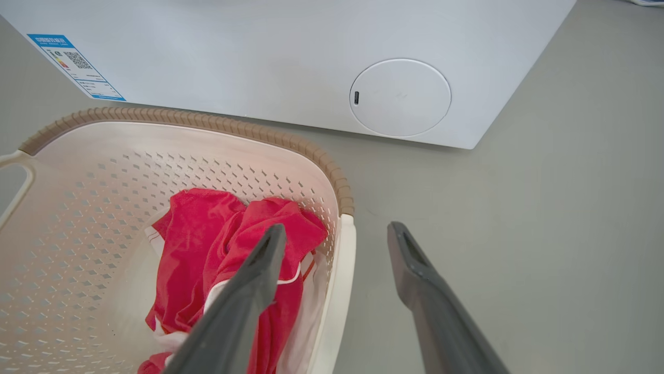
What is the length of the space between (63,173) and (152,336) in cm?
18.4

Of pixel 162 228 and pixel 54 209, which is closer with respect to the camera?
pixel 54 209

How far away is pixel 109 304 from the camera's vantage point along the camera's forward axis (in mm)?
267

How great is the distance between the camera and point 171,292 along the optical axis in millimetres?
241

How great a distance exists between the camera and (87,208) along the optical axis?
0.243 metres

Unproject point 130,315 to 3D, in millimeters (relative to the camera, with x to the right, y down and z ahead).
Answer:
(-231, 124, 284)

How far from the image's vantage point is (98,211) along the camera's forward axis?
0.253 meters

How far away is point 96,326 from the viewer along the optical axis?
25.0 cm

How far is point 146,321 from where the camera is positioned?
0.268m

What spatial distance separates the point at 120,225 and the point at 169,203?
5.5 cm

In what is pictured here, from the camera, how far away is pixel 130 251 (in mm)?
292

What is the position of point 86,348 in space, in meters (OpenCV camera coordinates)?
(-0.236, 0.136, 0.232)

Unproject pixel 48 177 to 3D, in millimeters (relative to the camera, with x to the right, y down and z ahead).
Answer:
(-244, -25, 208)

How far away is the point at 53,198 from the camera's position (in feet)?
0.705

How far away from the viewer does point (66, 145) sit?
20.7cm

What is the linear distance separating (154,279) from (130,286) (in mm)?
25

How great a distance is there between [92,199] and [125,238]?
0.189ft

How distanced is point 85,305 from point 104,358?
0.056m

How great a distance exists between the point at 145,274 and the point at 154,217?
2.73 inches
